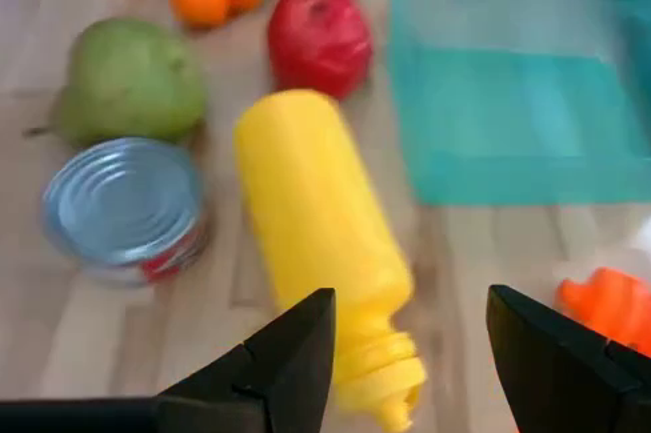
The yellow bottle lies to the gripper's left.
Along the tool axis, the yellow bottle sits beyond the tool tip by four inches.
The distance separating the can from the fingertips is eight inches.
